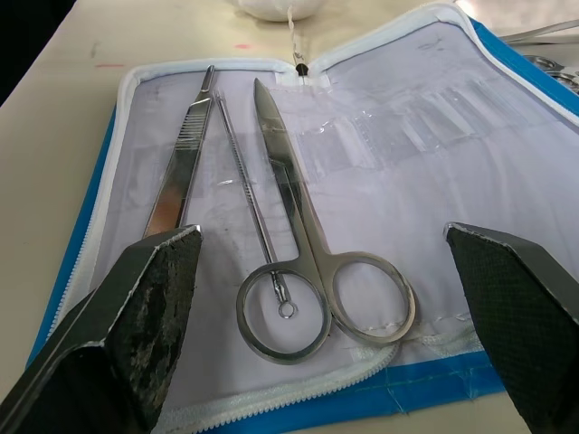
**Question:** Do you think the spot at x=350, y=45 or the spot at x=344, y=362 is closer to the camera?
**Answer:** The spot at x=344, y=362

**Question:** The spot at x=350, y=45 is how far from the spot at x=217, y=394?
**Answer:** 16.1 cm

**Question:** what is distance of the spot at x=14, y=139 to the camera
**Answer:** 15.7 cm

**Question:** Along the optical axis, what's the offset from the spot at x=416, y=50 to the spot at x=85, y=70?
**Answer:** 4.5 cm

**Question:** Camera distance of the spot at x=330, y=156?
**Answer:** 12.9 cm

**Question:** distance from camera to the spot at x=217, y=394?
**Answer:** 8.0 cm

